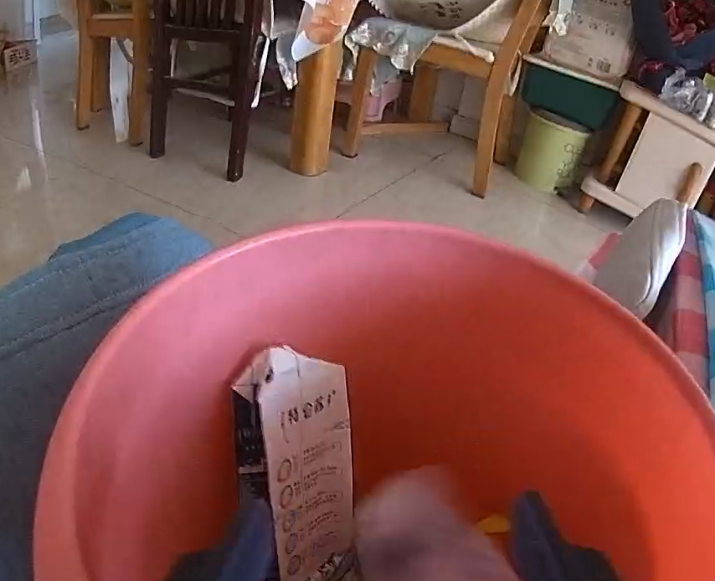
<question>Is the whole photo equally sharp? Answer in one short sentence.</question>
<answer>No, the pinkish thing at the bottom centre is blurred.</answer>
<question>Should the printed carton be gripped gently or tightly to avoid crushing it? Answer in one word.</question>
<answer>Gently</answer>
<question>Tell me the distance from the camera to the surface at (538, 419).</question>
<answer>9.0 in.</answer>
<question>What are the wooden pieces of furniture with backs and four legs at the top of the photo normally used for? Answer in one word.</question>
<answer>Sitting</answer>
